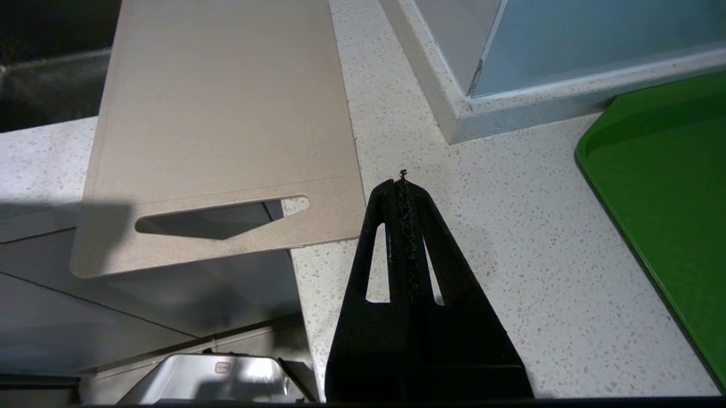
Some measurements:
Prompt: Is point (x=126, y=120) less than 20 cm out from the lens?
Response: No

